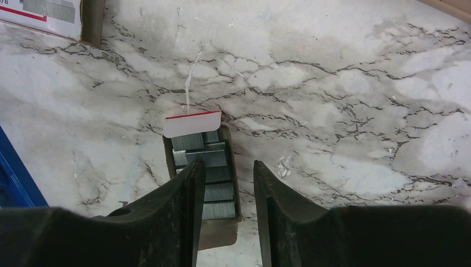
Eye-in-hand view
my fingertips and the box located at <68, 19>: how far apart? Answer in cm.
About 11.7 cm
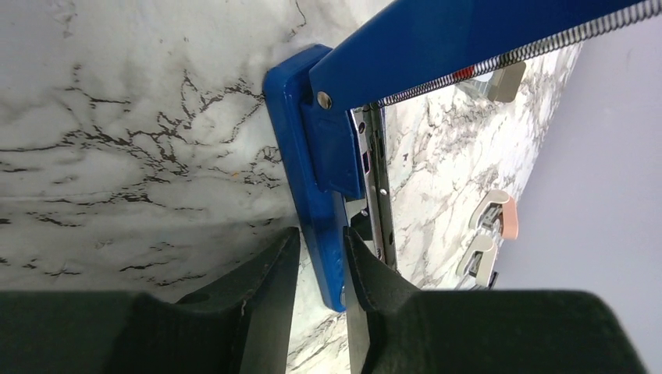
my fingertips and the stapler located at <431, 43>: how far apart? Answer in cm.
About 9.6 cm
